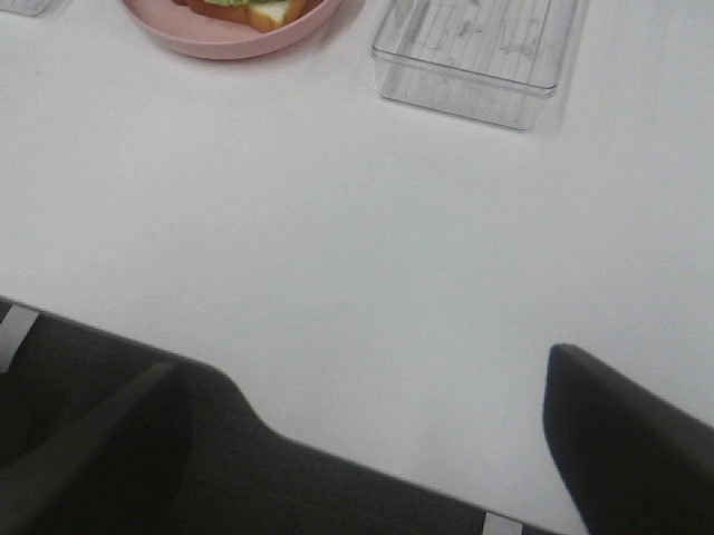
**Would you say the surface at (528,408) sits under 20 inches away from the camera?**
Yes

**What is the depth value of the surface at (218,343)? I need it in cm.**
35.3 centimetres

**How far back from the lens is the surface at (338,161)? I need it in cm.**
41.3 centimetres

